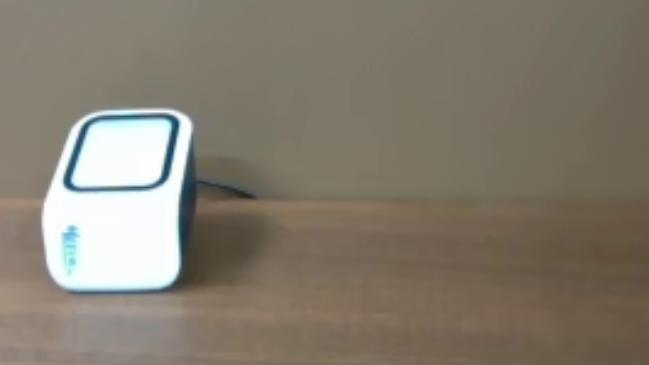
How far off is the surface at x=407, y=140 from whoever took this picture?
24.4 inches from the camera.
Find the distance between the surface at x=334, y=69 and the camera.
Around 23.7 inches.
What distance separates the surface at x=628, y=67 from the camera?
I'd estimate 22.7 inches.
Report the depth value at the surface at x=309, y=69.
23.8 inches or so.
Find the distance between the surface at x=417, y=199 and the camera.
That's 25.0 inches.
how far away is the surface at x=341, y=238 from the surface at x=628, y=67
Around 9.5 inches.
I need to know: is the surface at x=341, y=238 over 10 inches from the camera? Write 1 for yes and 0 for no.
1
Compute the depth of the surface at x=113, y=69 in camera coordinates.
24.4 inches.
